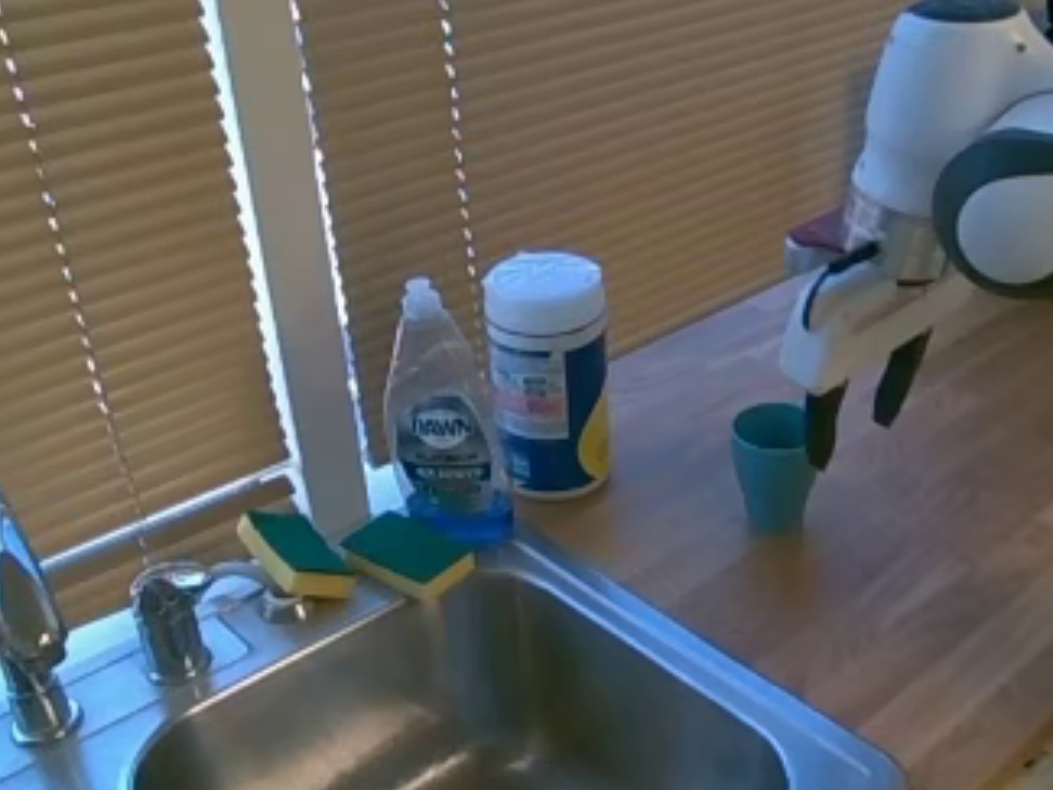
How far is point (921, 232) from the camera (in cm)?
86.1
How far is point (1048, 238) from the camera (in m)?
0.728
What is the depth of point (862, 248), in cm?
87.8
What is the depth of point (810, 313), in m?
0.863
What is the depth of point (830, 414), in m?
0.948
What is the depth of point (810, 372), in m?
0.886
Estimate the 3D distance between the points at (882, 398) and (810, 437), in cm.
9.1
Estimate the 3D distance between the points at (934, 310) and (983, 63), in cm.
22.1
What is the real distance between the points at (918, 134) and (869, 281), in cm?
10.5
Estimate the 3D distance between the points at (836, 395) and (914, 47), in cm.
25.1
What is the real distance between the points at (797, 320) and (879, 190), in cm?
10.0
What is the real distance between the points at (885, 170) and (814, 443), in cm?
22.4
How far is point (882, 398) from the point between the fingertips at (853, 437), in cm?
4.3
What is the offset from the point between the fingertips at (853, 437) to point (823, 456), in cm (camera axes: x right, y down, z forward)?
-2.8, 1.4, -4.0
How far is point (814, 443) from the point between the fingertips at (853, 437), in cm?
5.3
